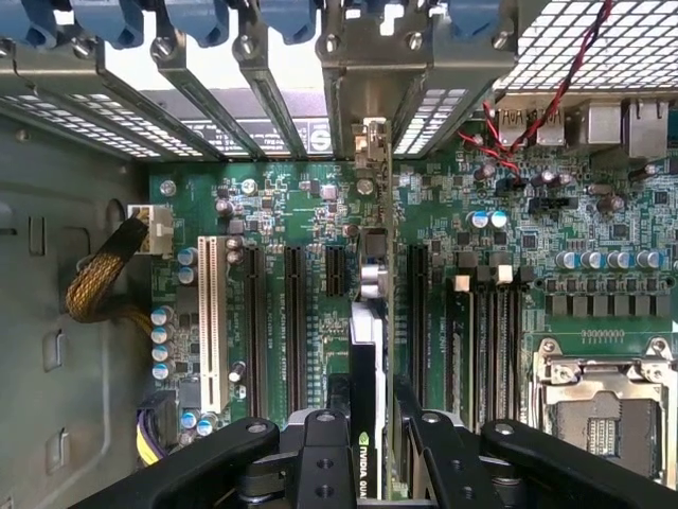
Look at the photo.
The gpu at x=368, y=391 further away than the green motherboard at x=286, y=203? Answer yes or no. no
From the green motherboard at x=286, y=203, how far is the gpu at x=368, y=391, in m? My estimate is 0.104 metres.
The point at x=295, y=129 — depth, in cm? Depth: 16.1 centimetres.
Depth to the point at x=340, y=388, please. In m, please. I'd say 0.145 metres.
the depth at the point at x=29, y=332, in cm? The camera is 14.2 centimetres from the point at x=29, y=332.
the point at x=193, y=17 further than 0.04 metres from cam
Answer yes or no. yes
